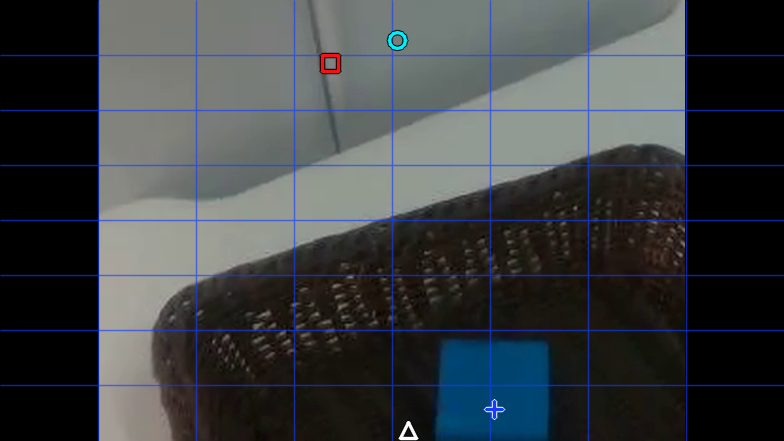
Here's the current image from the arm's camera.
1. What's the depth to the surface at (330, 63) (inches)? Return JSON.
{"answer_in": 28.8}
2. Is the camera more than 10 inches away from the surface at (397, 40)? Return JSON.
{"answer": true}
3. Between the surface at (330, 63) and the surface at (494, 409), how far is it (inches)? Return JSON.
{"answer_in": 11.9}
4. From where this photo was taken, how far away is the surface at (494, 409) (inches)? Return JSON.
{"answer_in": 19.8}
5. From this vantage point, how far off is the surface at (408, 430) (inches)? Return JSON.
{"answer_in": 22.2}
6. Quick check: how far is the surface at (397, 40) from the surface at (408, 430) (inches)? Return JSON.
{"answer_in": 11.2}
